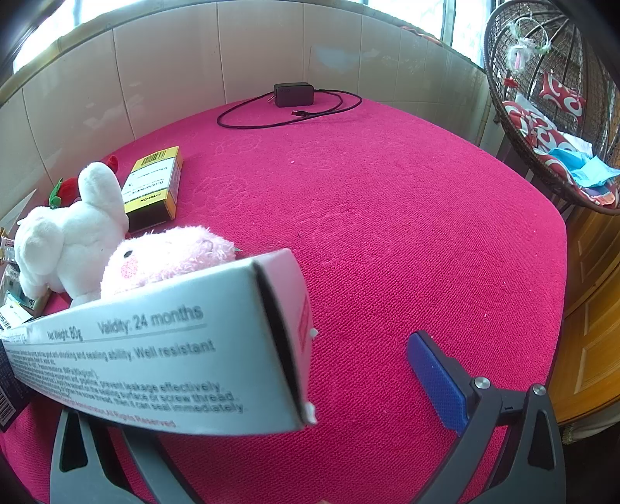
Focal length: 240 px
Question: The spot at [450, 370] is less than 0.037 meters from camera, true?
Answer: No.

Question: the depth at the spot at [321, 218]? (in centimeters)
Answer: About 16.9 centimeters from the camera.

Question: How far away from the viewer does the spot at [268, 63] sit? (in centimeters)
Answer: 37.3 centimeters.

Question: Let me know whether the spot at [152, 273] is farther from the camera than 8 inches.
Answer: No.

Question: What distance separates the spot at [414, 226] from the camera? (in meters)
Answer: It's about 0.166 meters away.

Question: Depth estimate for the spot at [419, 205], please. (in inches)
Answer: 7.1 inches.

